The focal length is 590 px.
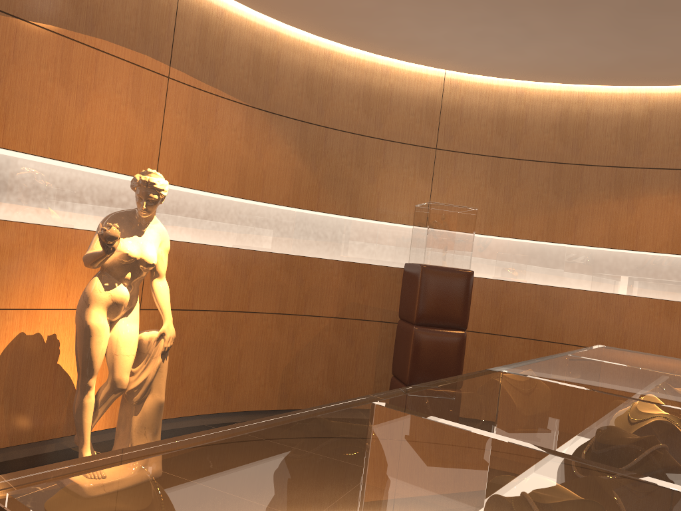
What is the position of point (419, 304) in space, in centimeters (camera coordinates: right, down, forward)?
(62, 38, 464)

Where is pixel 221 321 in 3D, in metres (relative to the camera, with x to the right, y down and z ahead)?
(-0.96, 0.53, 4.73)

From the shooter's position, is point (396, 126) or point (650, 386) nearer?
point (650, 386)

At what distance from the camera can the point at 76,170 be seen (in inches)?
147

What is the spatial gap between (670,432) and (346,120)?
4.54m

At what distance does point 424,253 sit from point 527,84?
213cm

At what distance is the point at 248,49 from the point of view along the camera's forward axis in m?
4.71

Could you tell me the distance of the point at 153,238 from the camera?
345 centimetres

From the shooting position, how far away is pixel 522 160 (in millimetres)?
5563

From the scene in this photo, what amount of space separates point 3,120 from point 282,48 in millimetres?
2329

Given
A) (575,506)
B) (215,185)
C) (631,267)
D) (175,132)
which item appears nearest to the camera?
(575,506)

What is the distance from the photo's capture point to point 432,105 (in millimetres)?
5521

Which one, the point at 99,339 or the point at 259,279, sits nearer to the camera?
the point at 99,339

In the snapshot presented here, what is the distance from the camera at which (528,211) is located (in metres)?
5.54

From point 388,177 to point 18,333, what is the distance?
10.7 feet

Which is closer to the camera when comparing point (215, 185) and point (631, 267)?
point (215, 185)

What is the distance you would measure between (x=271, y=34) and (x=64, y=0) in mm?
1712

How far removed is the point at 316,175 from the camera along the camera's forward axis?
516cm

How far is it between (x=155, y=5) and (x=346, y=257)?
2.53 m

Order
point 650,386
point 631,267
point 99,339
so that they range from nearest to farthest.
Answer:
point 650,386 → point 99,339 → point 631,267

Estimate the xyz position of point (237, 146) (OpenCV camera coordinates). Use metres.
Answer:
(-0.82, -0.87, 4.71)

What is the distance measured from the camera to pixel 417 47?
196 inches

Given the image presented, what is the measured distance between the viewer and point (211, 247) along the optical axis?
15.2 feet
